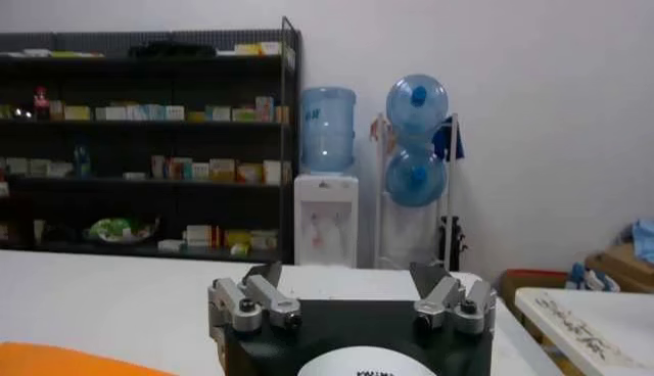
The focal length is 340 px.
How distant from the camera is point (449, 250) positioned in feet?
5.59

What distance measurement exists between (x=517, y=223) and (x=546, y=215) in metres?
0.16

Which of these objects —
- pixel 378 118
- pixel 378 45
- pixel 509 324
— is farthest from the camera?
pixel 378 45

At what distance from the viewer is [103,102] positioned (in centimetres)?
193.8

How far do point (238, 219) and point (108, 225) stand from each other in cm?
67.2

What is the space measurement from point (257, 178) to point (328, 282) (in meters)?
1.30

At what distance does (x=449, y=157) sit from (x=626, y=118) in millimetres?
969

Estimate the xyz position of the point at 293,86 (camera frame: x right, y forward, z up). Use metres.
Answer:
(-0.203, 1.823, 0.561)

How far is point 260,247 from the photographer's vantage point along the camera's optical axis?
5.982 ft

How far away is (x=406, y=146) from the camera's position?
1.53 m

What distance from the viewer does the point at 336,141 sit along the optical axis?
1603 millimetres

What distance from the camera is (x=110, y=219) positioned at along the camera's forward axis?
180.9 centimetres

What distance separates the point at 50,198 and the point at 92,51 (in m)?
0.92

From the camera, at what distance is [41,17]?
1898 millimetres

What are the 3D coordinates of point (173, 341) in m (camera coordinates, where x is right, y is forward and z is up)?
(-0.190, 0.399, -0.183)

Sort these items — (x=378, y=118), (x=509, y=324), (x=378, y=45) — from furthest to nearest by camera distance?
(x=378, y=45), (x=378, y=118), (x=509, y=324)

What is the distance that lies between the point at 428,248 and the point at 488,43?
1.14 meters

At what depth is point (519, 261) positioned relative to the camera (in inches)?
74.53

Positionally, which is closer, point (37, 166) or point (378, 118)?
point (378, 118)

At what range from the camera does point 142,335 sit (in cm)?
41.0

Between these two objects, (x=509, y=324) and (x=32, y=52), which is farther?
(x=32, y=52)

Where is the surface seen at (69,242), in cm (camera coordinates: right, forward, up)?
(-144.0, 182.9, -29.4)

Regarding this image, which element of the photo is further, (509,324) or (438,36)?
(438,36)
